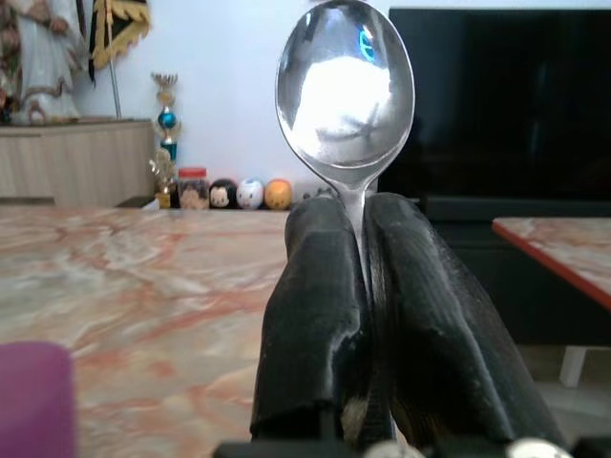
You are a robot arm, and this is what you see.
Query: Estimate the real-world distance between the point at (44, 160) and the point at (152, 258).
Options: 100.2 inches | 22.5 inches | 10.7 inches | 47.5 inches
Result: 22.5 inches
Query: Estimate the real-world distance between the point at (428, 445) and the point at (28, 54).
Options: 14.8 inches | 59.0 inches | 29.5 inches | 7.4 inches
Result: 59.0 inches
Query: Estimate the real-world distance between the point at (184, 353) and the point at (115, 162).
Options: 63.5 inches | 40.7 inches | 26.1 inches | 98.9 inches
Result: 40.7 inches
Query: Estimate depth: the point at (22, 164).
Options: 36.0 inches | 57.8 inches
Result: 36.0 inches
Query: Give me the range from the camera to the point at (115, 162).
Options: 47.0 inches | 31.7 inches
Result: 47.0 inches
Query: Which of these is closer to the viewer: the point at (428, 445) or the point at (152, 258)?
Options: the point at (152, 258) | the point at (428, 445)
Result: the point at (428, 445)
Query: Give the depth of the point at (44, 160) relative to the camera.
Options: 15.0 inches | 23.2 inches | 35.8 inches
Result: 35.8 inches
